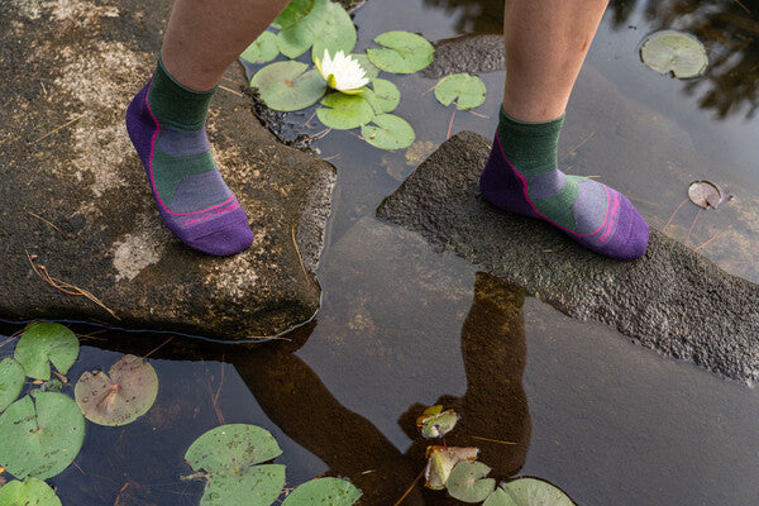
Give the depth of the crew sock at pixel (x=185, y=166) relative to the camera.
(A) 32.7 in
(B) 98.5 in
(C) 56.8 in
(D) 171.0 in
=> A
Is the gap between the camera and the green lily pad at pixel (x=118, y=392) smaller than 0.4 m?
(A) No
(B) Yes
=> A
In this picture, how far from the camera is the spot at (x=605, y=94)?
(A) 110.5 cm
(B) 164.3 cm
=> A
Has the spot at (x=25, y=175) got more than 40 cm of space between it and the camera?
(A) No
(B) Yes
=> B
